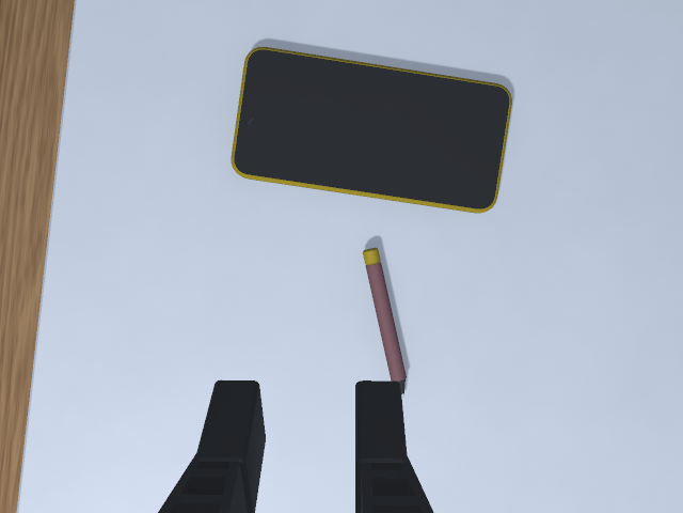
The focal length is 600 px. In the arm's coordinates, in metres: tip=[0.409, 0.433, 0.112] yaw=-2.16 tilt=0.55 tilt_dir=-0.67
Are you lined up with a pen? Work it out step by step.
Pen: pixel (384, 316)
Spot straight below the gripper: (317, 303)
Gap right in the picture ≈ 0.038 m
Gap up in the picture ≈ -0.006 m
Picture right, in the arm's axes = (cos(yaw), sin(yaw)) = (cos(-2.16), sin(-2.16)) = (-0.556, -0.831)
Picture up, in the arm's axes = (-sin(yaw), cos(yaw)) = (0.831, -0.556)
Move = gap right × picture right + gap up × picture up = 0.038 × (-0.556, -0.831) + (-0.006) × (0.831, -0.556) = (-0.026, -0.028) m
Target = tip + move = (0.409, 0.433) + (-0.026, -0.028) = (0.383, 0.405) m
Distance to move = √((-0.026)² + (-0.028)²) = 0.038 m
Lined up (within 0.02 m)? 0.038 ≥ 0.02, so no
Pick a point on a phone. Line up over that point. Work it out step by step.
Phone: pixel (370, 130)
Spot straight below the gripper: (317, 303)
Gap right in the picture ≈ 0.030 m
Gap up in the picture ≈ 0.097 m
Picture right, in the arm's axes = (cos(yaw), sin(yaw)) = (cos(-2.16), sin(-2.16)) = (-0.556, -0.831)
Picture up, in the arm's axes = (-sin(yaw), cos(yaw)) = (0.831, -0.556)
Move = gap right × picture right + gap up × picture up = 0.030 × (-0.556, -0.831) + 0.097 × (0.831, -0.556) = (0.064, -0.079) m
Target = tip + move = (0.409, 0.433) + (0.064, -0.079) = (0.473, 0.354) m
Distance to move = √(0.064² + (-0.079)²) = 0.102 m
Already lined up (within 0.02 m)? 0.102 ≥ 0.02, so no
